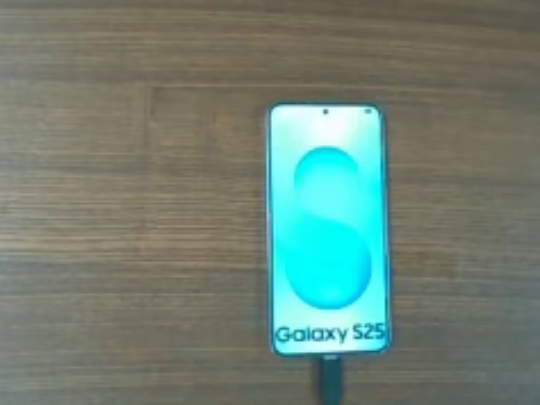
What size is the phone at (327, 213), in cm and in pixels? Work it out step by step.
Real size: about 14.4 cm
Edge pixels: (325, 106), (331, 354)
Size in pixels = sqrt((331 - 325)^2 + (354 - 106)^2) = 248 px
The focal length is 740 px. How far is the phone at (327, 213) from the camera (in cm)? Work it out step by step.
Distance = focal length * real size / size in pixels = 740 * 14.4 / 248 = 43.0 cm
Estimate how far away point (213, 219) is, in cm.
42.9
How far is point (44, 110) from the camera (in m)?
0.42
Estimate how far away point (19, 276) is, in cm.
40.7
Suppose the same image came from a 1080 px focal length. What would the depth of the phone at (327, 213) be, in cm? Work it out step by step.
Distance = focal length * real size / size in pixels = 1080 * 14.4 / 248 = 62.7 cm
